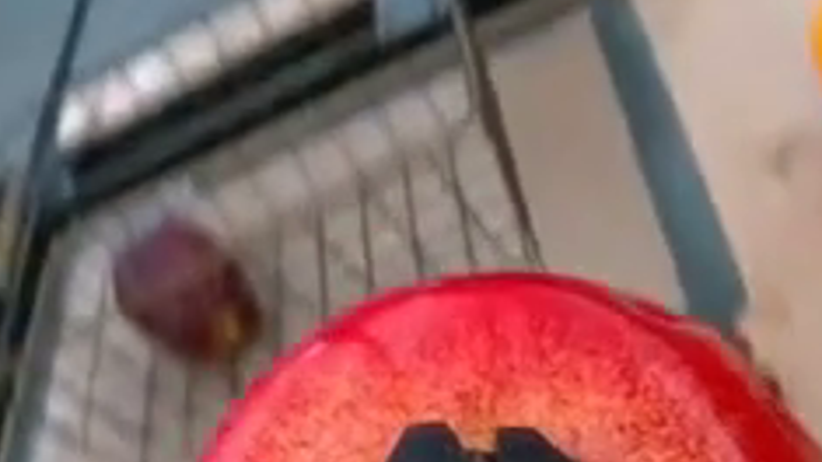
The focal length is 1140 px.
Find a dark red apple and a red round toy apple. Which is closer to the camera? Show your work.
Dark red apple: pixel (187, 302), depth ~ 58.4 cm
Red round toy apple: pixel (505, 348), depth ~ 11.4 cm
Compare the depths: 11.4 < 58.4
Answer: red round toy apple
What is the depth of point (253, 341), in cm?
60.7
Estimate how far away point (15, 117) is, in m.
3.243
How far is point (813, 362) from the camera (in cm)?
42.9
